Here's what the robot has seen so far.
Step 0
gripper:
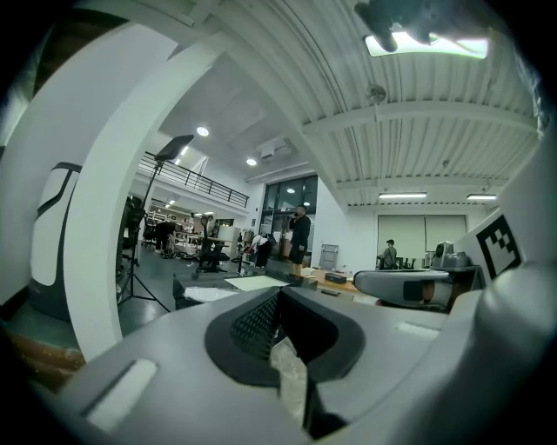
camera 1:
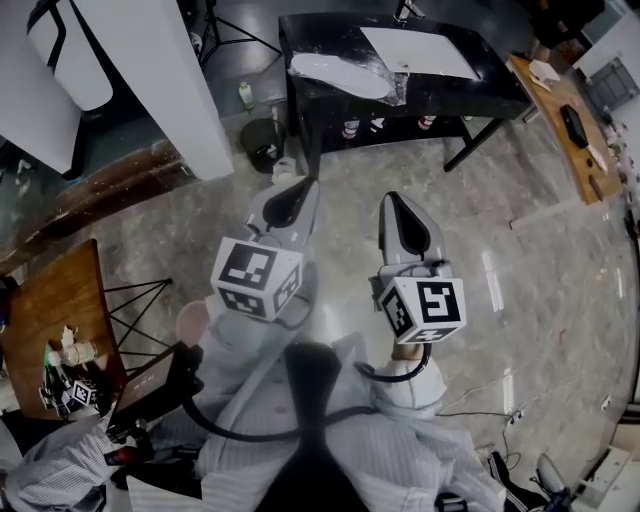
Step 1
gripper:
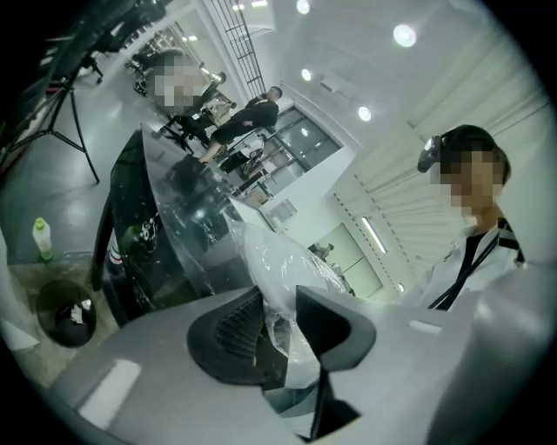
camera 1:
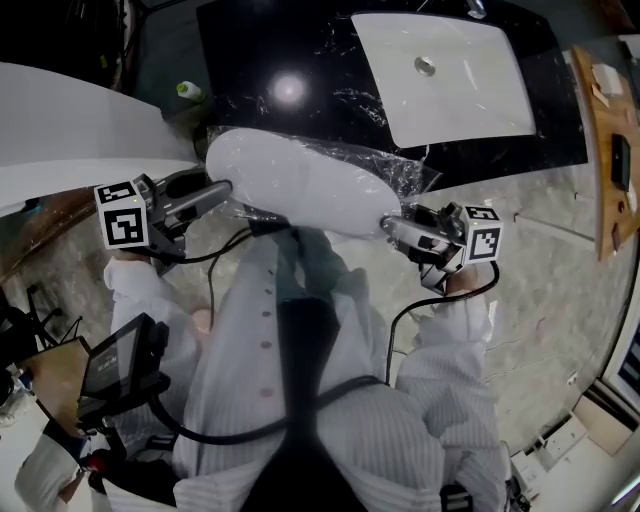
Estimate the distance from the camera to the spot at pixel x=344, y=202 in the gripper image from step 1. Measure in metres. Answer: 4.41
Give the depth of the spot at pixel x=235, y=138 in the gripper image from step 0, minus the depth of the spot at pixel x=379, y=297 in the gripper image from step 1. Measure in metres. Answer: 0.99
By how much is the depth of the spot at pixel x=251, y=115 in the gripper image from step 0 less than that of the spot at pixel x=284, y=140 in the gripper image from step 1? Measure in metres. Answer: 1.33
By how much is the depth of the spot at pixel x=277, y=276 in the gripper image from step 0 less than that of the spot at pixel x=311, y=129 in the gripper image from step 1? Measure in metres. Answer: 4.00
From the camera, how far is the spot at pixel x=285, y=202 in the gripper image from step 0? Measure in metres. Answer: 6.70
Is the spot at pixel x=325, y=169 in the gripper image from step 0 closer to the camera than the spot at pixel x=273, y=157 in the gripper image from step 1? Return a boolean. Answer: true
